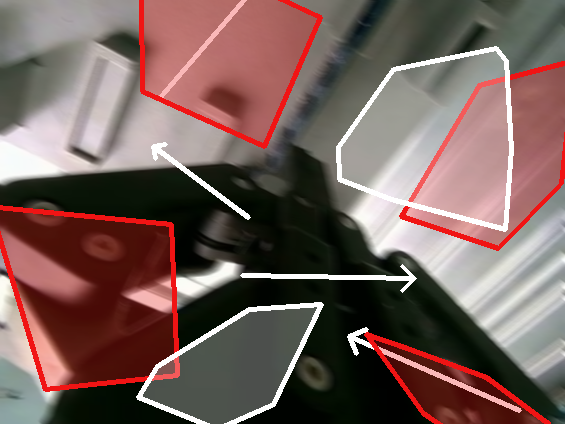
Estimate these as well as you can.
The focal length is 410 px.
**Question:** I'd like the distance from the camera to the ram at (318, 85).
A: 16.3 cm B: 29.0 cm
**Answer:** A: 16.3 cm

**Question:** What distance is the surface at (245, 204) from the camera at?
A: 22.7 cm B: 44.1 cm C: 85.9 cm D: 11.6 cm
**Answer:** D: 11.6 cm

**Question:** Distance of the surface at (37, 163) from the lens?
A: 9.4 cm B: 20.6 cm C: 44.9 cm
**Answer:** B: 20.6 cm

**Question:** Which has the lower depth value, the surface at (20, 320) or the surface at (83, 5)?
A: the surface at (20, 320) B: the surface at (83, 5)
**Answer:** A: the surface at (20, 320)

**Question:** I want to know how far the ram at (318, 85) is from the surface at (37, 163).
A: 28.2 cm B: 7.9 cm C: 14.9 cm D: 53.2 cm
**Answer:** C: 14.9 cm

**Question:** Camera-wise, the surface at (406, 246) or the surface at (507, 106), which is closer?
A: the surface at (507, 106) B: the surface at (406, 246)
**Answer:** A: the surface at (507, 106)

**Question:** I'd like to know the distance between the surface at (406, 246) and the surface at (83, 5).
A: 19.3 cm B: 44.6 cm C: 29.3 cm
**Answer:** A: 19.3 cm

